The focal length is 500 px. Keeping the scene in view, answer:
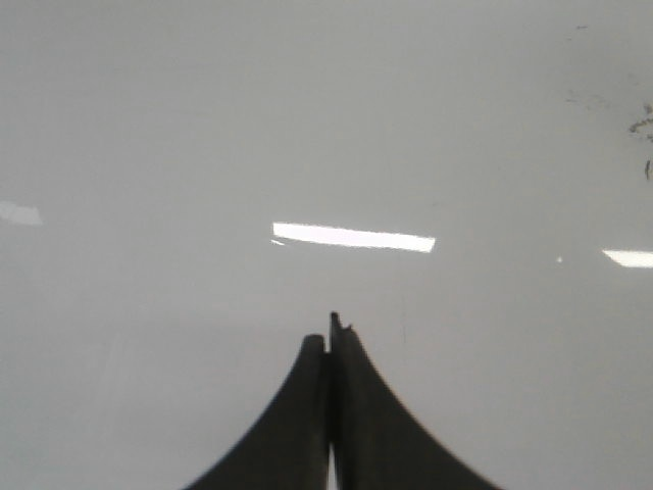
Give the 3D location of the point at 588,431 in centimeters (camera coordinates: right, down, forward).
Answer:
(18.5, 13.8, 35.5)

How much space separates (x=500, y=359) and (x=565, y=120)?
18.1cm

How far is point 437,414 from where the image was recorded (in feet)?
1.158

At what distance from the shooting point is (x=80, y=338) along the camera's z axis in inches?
13.84

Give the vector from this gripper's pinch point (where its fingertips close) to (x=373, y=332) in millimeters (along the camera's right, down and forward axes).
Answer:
(33, 38, 240)

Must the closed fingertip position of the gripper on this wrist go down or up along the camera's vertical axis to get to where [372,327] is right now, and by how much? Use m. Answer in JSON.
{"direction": "down", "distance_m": 0.035}

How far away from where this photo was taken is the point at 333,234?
0.362 meters

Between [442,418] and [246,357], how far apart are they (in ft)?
0.470

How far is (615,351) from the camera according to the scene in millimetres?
360

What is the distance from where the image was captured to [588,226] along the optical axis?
0.367 m

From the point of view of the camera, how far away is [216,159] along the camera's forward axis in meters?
0.365

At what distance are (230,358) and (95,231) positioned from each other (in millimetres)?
131

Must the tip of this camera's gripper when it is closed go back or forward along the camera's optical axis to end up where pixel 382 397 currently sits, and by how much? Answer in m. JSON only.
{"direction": "back", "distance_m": 0.032}

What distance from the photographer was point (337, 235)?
36.2cm

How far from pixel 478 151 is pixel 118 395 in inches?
12.12

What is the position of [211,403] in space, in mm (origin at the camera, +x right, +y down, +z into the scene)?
(-77, 118, 350)

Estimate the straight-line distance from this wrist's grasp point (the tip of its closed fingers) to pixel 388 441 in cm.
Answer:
4.6

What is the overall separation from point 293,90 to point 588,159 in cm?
22.3

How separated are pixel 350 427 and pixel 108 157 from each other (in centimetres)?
33.8

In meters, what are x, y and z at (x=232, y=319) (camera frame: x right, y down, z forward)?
(-0.064, 0.060, 0.354)

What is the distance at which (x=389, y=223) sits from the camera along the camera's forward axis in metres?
0.363

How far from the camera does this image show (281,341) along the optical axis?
354 mm
